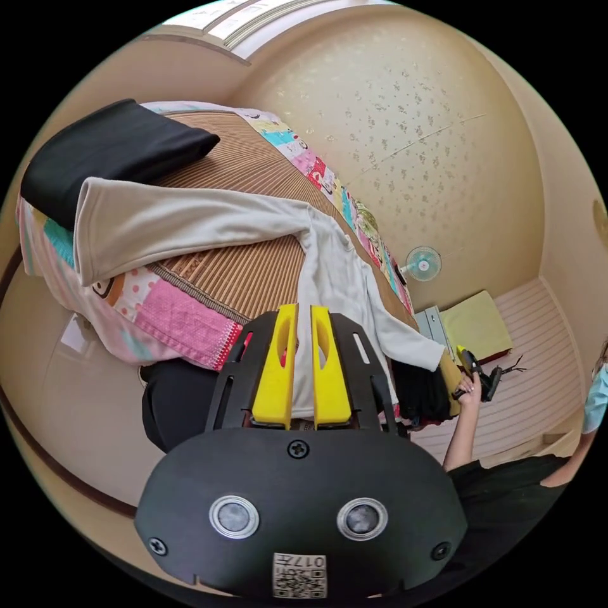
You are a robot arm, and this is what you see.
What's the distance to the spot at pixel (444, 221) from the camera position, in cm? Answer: It's about 204.6 cm away.
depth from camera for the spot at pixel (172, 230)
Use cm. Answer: The spot at pixel (172, 230) sits about 31.7 cm away.
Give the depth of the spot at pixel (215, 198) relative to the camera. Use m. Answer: I'd estimate 0.442 m.
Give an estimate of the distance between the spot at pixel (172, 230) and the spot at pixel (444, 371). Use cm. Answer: That's roughly 156.8 cm.
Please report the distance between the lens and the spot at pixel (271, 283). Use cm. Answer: Roughly 50.5 cm from the viewpoint.
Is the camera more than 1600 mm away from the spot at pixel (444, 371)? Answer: no
